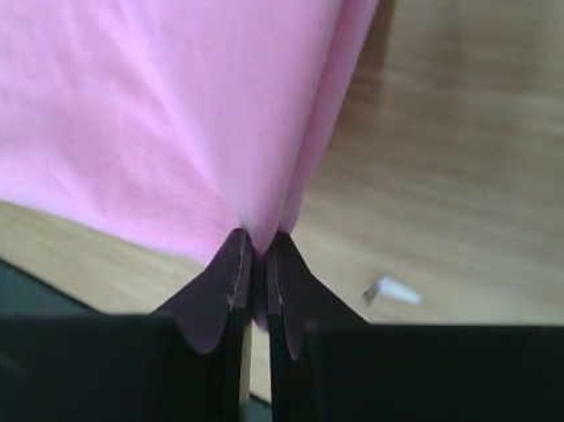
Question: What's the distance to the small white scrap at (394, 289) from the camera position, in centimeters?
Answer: 18.7 cm

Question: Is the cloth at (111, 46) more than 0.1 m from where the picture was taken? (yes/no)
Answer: yes

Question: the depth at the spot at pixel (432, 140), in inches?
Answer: 6.0 in

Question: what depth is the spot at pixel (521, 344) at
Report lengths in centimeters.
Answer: 3.5 cm

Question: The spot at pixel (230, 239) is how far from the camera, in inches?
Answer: 5.2 in

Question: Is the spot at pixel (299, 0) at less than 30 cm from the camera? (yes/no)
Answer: yes

